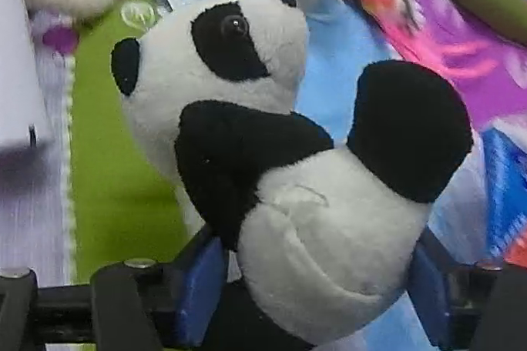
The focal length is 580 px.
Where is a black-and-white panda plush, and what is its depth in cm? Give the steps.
Location: (226, 49)
Edge pixels: (127, 124), (305, 21)
Size in pixels = √((305 − 127)² + (124 − 21)²) = 206 px
True size ≈ 5.5 cm
Depth = focal length × true size / size in pixels = 580 × 5.5 / 206 = 15.5 cm
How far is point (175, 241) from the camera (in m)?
0.23
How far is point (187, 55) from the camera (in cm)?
14.4
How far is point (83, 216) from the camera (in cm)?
21.9
